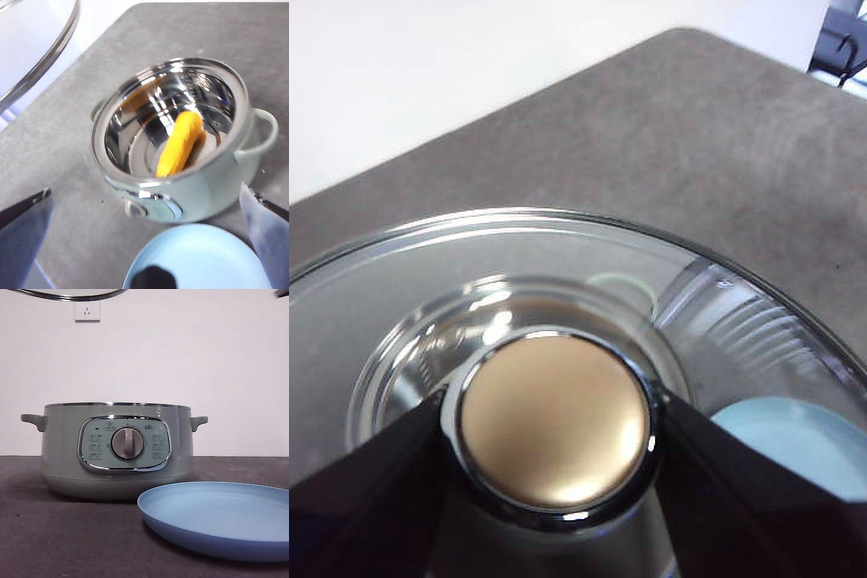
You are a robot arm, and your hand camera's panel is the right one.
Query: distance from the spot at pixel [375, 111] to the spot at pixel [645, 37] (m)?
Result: 0.56 m
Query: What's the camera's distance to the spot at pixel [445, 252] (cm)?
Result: 18 cm
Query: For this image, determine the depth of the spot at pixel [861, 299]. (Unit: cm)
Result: 63 cm
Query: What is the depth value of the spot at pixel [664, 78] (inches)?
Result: 37 in
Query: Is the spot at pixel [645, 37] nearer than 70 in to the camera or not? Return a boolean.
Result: true
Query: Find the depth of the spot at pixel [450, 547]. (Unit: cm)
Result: 11 cm
